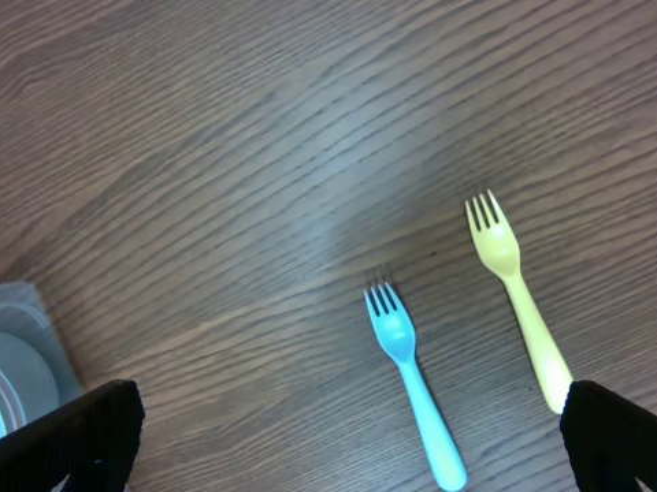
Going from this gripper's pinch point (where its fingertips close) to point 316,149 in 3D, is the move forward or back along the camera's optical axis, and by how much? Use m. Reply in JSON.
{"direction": "forward", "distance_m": 0.197}

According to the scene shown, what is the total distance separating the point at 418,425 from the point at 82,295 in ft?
0.836

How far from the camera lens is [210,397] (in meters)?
0.324

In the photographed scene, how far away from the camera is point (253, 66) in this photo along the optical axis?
289 mm

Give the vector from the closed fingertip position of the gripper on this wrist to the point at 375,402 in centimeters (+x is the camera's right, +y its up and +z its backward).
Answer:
(3.0, -7.5, -21.5)

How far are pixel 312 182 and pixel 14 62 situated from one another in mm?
221

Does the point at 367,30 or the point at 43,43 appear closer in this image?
the point at 367,30

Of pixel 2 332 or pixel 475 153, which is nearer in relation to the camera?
pixel 475 153

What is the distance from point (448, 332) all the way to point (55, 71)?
0.320 metres

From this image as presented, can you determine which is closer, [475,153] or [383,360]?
[475,153]

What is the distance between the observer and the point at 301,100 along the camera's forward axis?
0.288m

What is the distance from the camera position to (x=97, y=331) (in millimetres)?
328

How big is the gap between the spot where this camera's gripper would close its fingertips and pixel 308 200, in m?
0.213

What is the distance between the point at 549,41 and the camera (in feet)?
0.871

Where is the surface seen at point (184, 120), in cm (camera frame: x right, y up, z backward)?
(-9.6, 8.4, -30.0)

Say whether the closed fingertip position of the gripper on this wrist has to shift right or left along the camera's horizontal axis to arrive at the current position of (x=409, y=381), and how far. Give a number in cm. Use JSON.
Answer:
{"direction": "right", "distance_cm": 5.1}

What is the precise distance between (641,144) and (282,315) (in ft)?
0.839

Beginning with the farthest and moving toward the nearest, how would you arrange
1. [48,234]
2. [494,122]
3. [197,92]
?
[48,234], [197,92], [494,122]

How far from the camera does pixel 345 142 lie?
0.289m

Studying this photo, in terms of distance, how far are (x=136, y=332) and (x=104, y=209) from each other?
9.0 cm

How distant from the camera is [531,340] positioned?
0.284 m

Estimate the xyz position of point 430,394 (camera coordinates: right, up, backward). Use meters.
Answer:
(0.071, -0.103, -0.304)

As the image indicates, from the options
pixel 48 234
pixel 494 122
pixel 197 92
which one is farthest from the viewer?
pixel 48 234

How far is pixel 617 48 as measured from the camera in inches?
10.29

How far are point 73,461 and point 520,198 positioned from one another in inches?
10.69

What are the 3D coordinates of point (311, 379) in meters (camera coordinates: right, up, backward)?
(-0.012, -0.094, -0.313)

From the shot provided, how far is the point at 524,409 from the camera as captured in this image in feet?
0.977
